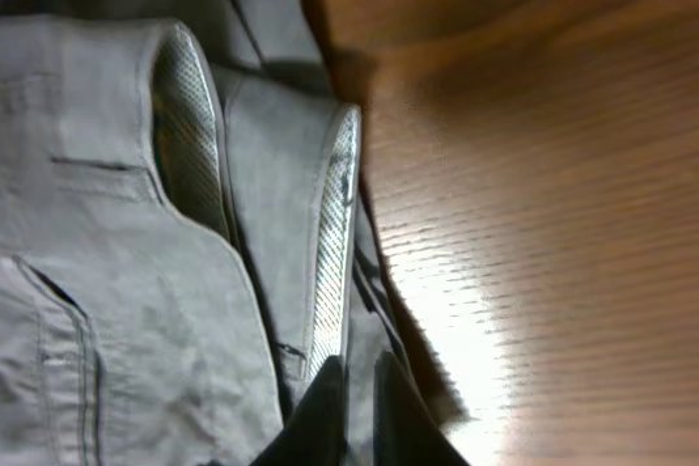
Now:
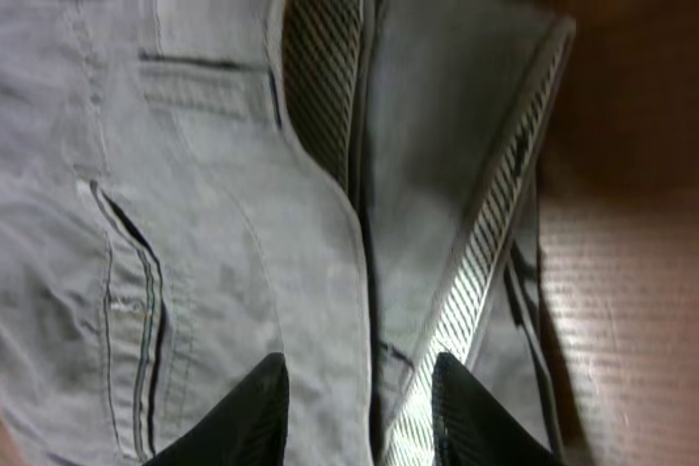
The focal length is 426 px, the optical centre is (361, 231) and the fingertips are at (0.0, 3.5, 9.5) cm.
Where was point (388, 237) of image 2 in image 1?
[265, 263]
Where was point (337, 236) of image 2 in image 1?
[227, 268]
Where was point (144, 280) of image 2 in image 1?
[74, 334]
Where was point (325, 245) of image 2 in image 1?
[220, 277]
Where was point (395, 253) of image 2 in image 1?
[273, 274]
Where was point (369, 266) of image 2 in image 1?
[256, 287]
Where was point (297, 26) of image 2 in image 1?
[168, 125]
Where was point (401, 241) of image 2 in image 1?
[274, 264]
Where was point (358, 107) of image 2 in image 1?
[223, 175]
